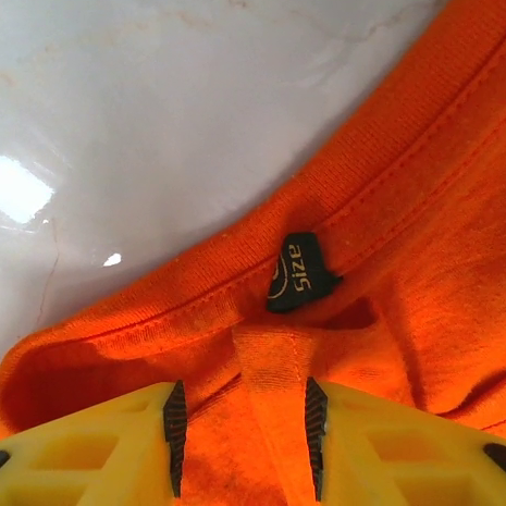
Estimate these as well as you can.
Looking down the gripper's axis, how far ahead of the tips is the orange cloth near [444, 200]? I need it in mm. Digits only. 13
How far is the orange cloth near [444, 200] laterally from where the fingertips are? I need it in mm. 40 right
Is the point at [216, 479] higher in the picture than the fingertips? no
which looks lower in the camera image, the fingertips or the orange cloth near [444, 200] the fingertips
